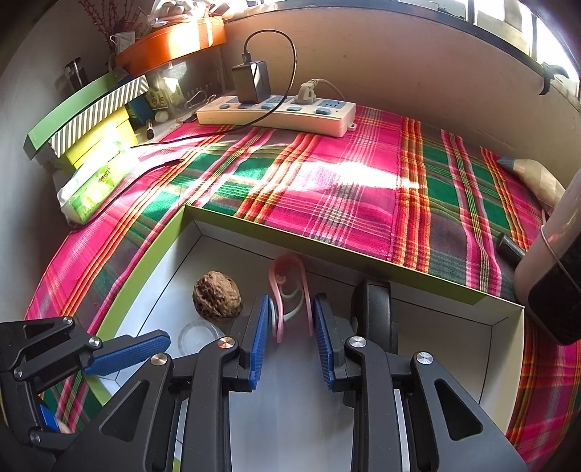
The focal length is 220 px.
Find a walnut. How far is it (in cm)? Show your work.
Position in the image: (216, 294)
Edges: (206, 273), (226, 320)
Size in the image = sqrt((226 - 206)^2 + (320 - 273)^2) = 51 px
Real size ≈ 2.8 cm
Distance = focal length * real size / size in the image = 220 * 2.8 / 51 = 12.1 cm
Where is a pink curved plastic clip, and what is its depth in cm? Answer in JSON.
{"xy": [287, 266], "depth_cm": 13.0}
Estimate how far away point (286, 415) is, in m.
0.095
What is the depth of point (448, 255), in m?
0.141
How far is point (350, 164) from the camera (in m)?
0.211
